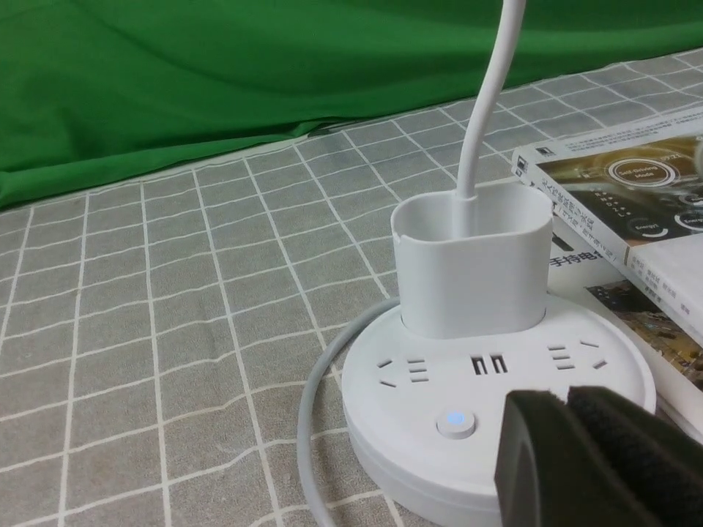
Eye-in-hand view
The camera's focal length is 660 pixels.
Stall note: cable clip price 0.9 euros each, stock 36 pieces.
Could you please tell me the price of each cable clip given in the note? Each cable clip costs 0.9 euros.
Let me know the depth of the surface at (155, 451). Use millimeters. approx. 314 millimetres
does the button at (457, 421) sit closer to the lens than the surface at (455, 45) does
(Y/N) Y
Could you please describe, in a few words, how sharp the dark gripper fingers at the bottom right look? Blurry and out of focus
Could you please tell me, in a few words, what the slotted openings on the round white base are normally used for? Plugging in electrical devices
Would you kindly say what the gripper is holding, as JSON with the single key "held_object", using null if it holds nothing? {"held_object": null}
